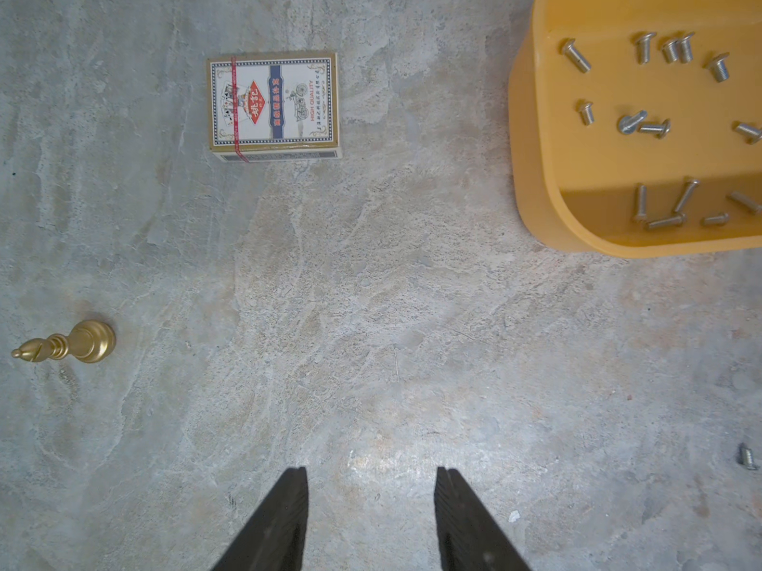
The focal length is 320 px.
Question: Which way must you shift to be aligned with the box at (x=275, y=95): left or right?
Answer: It's left for the box at (x=275, y=95).

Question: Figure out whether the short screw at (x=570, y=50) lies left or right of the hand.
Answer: Right!

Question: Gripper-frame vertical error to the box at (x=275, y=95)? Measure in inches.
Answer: Move the gripper 4.0 in up.

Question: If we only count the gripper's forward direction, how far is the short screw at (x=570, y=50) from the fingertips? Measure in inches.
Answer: Roughly 8.0 in.

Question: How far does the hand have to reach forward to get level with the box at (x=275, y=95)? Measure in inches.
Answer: I'd say 7.3 in.

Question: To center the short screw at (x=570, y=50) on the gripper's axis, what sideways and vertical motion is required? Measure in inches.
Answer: Go 5.2 in right and 5.0 in up.

